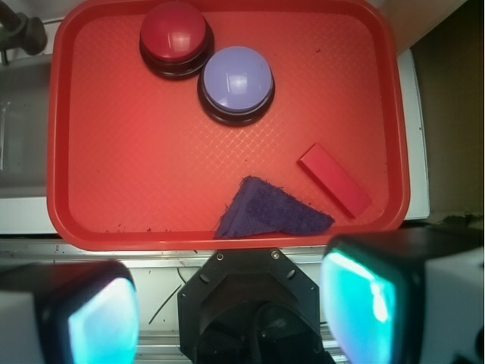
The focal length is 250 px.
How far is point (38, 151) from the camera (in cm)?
30.2
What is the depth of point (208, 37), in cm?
27.7
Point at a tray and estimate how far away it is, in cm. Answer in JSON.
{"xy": [136, 189], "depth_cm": 28.8}
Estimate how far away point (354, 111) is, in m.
0.291
